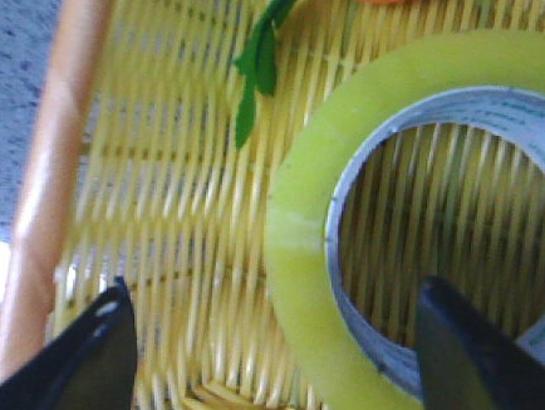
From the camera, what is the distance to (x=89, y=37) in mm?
156

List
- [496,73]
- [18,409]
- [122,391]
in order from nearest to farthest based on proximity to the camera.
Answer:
[18,409] → [122,391] → [496,73]

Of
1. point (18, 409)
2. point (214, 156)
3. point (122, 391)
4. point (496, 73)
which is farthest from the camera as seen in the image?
point (214, 156)

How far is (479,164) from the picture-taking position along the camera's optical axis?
207 millimetres

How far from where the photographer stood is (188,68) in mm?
186

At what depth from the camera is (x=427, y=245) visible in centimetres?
20.7

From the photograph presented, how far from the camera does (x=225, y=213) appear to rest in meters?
0.206

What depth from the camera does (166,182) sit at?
18.6 cm

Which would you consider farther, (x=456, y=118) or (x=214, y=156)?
(x=214, y=156)

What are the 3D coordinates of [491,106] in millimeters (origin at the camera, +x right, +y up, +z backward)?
(59, 27, -166)

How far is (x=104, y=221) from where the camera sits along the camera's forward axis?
0.559 ft

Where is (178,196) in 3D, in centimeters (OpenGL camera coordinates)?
(-2.9, 0.3, -19.2)

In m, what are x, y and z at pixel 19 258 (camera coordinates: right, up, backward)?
(-0.063, -0.013, -0.156)

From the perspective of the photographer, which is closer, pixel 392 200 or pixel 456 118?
pixel 456 118

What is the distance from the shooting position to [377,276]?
8.18 inches

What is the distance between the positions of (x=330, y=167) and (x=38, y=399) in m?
0.094

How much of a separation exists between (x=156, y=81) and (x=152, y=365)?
8.5 centimetres

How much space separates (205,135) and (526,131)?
9.7 centimetres

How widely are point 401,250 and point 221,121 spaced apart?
0.074 m

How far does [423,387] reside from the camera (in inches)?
4.30

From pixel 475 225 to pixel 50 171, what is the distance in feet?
0.440

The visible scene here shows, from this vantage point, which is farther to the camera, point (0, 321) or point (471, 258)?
point (471, 258)

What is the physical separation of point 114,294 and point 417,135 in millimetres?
130
